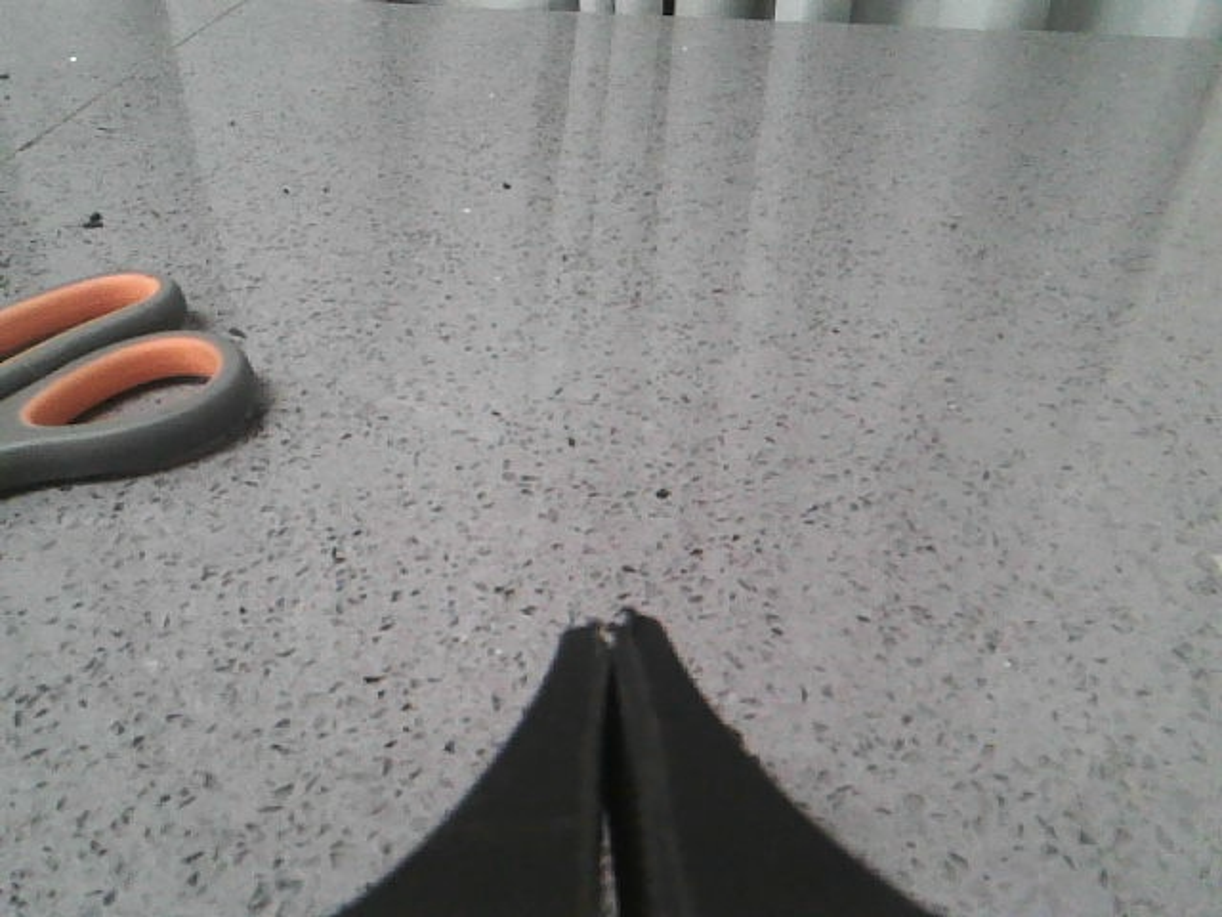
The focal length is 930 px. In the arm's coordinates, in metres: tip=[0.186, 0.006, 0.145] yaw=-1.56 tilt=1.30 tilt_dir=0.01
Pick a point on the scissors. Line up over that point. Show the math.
Scissors: at (83, 342)
Where the gripper would land: (627, 853)
Gap right in the image ≈ -0.126 m
Gap up in the image ≈ 0.124 m
Image right, in the arm's axes = (cos(yaw), sin(yaw)) = (cos(-1.56), sin(-1.56)) = (0.011, -1.000)
Image up, in the arm's axes = (-sin(yaw), cos(yaw)) = (1.000, 0.011)
Move = gap right * image right + gap up * image up = -0.126 * (0.011, -1.000) + 0.124 * (1.000, 0.011) = (0.123, 0.127) m
Target = tip + move = (0.186, 0.006) + (0.123, 0.127) = (0.309, 0.133) m
Distance to move = sqrt(0.123^2 + 0.127^2) = 0.177 m
Lined up already (within 0.02 m)? 0.177 >= 0.02, so no
